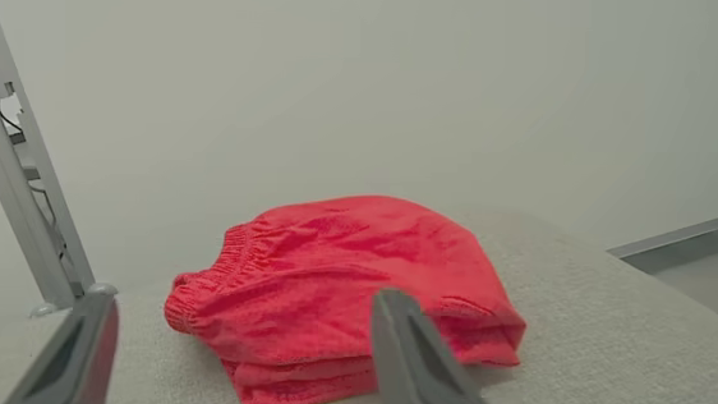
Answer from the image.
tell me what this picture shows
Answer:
a crumpled red piece of clothing with a gathered waistband lies on a pale surface in front of a gripper.
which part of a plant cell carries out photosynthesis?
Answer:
the chloroplast
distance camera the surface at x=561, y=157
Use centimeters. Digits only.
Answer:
90.3
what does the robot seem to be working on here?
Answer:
handling or folding a garment
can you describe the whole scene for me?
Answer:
a red garment with an elastic-looking waistband sits bunched up on a light grey, fabric-like surface. two blurry gripper fingers poke in from the bottom, and behind everything is a plain pale wall. on the left there's a grey metal frame with a dark cable running along it.
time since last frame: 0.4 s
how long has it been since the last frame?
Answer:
it's been 0.4 s since the last frame.
